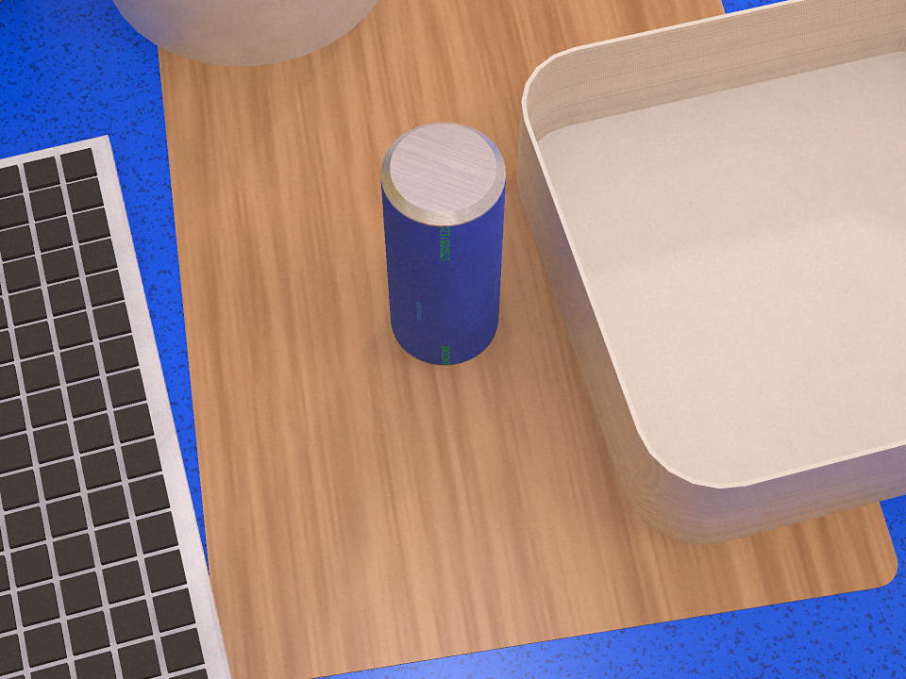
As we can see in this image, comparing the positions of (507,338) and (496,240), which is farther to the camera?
(507,338)

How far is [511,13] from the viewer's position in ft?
2.92

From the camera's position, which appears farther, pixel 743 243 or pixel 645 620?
pixel 743 243

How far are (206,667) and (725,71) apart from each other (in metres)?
0.41

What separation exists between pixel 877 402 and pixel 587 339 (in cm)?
14.5

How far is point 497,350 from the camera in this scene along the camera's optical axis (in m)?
0.79

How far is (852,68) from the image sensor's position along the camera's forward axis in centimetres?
86.7

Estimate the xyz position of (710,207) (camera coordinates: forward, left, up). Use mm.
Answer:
(824, -132, 68)

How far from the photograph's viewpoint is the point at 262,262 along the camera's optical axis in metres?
0.81

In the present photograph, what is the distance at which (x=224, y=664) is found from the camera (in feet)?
2.29

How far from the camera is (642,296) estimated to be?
2.620 ft

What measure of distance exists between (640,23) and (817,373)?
23.1 cm

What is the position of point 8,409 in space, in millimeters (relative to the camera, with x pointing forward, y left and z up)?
(754, 208, -33)

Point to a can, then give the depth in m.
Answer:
(444,240), 0.679 m

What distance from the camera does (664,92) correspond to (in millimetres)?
846

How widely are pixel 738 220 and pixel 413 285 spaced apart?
0.642 ft

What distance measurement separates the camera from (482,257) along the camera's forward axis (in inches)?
27.67
